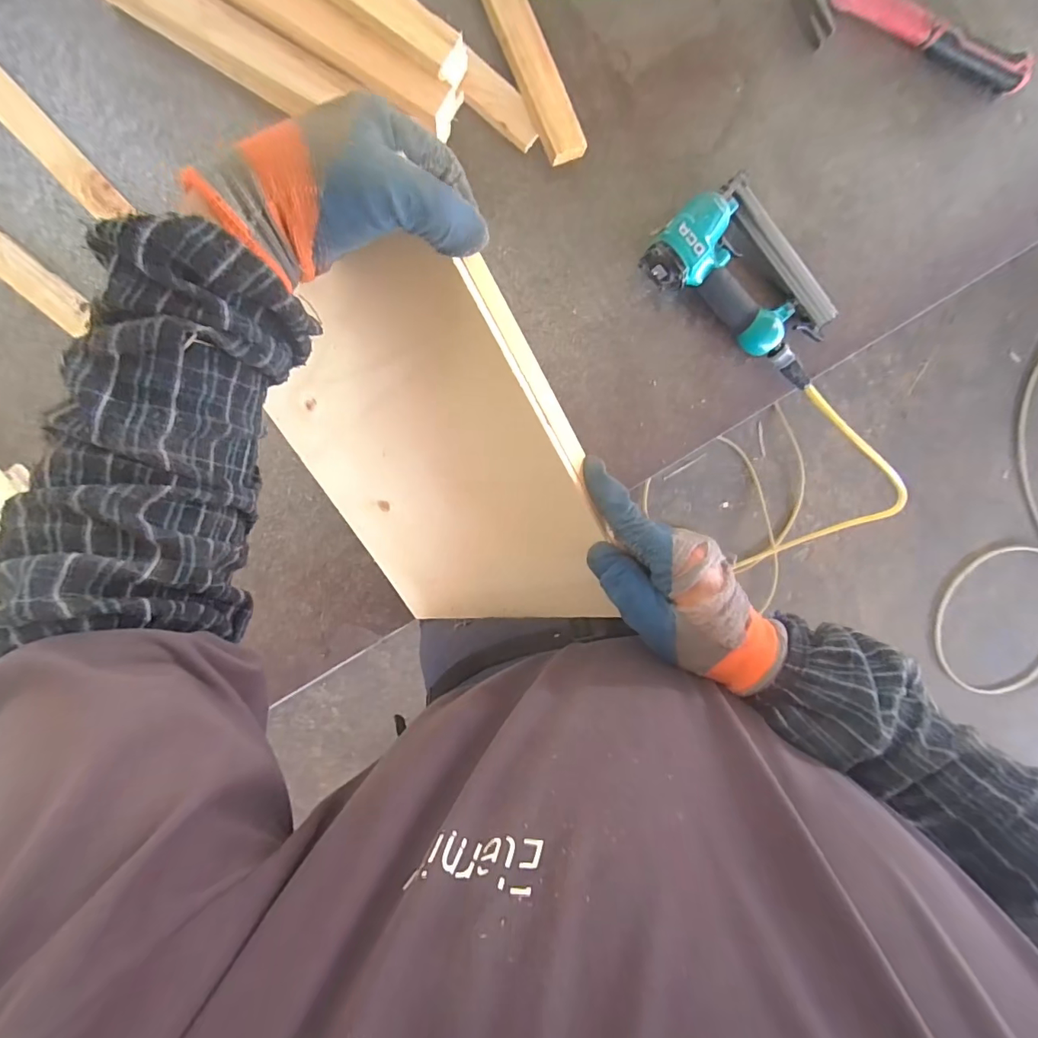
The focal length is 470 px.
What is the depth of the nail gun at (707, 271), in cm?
56.5
